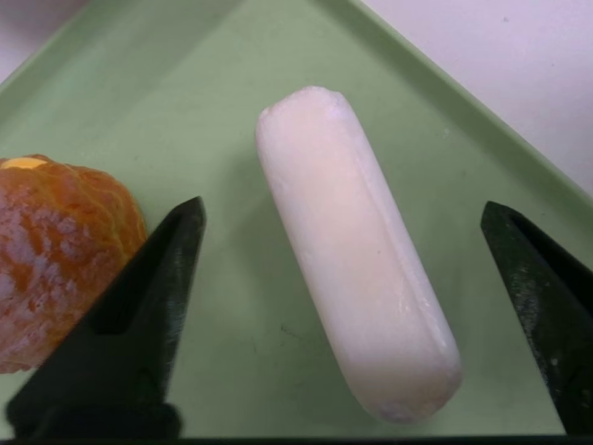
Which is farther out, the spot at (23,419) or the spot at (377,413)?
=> I think the spot at (377,413).
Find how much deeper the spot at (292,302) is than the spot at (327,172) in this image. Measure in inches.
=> Approximately 2.3 inches.
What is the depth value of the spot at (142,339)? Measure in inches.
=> About 3.0 inches.
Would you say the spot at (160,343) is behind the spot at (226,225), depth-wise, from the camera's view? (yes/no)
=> no
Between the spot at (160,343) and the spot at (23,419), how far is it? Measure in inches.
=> My estimate is 1.1 inches.
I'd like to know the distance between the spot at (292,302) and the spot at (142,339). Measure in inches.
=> Just about 3.2 inches.
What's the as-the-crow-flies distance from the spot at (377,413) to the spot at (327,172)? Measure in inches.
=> I'd say 2.2 inches.
